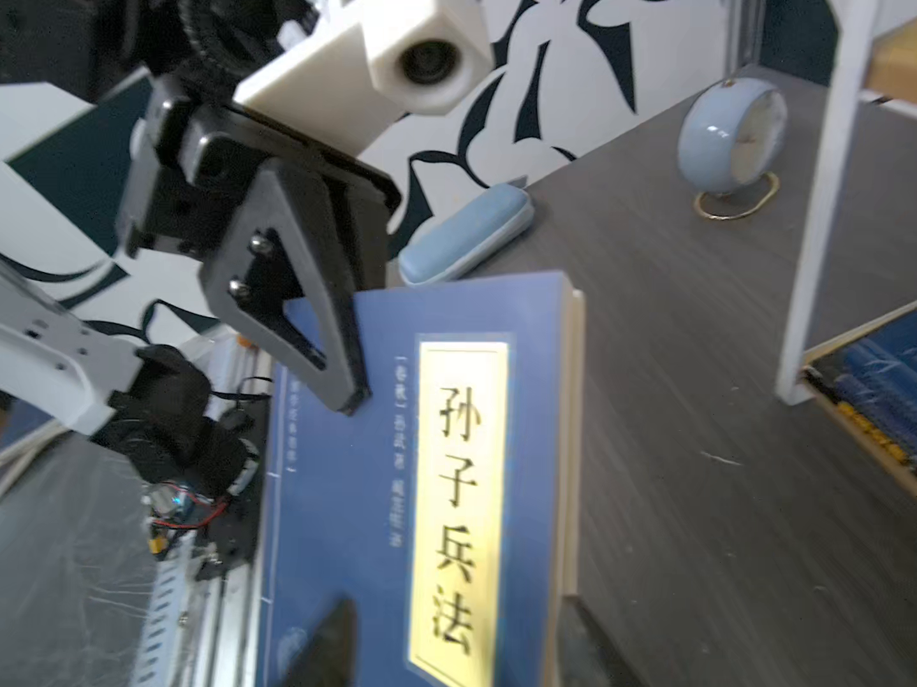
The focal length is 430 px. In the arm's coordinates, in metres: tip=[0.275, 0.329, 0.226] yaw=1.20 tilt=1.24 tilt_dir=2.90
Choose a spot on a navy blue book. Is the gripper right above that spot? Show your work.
Navy blue book: pixel (419, 515)
Where the gripper would land: (478, 638)
Offset right in the image ≈ -0.015 m
Offset up in the image ≈ 0.030 m
Image right, in the arm's axes = (cos(yaw), sin(yaw)) = (cos(1.20), sin(1.20)) = (0.362, 0.932)
Image up, in the arm's axes = (-sin(yaw), cos(yaw)) = (-0.932, 0.362)
Move = offset right * image right + offset up * image up = -0.015 * (0.362, 0.932) + 0.030 * (-0.932, 0.362) = (-0.033, -0.003) m
Goal = tip + move = (0.275, 0.329) + (-0.033, -0.003) = (0.242, 0.326) m
Distance to move = sqrt((-0.033)^2 + (-0.003)^2) = 0.033 m
Lined up (within 0.02 m)? 0.033 >= 0.02, so no
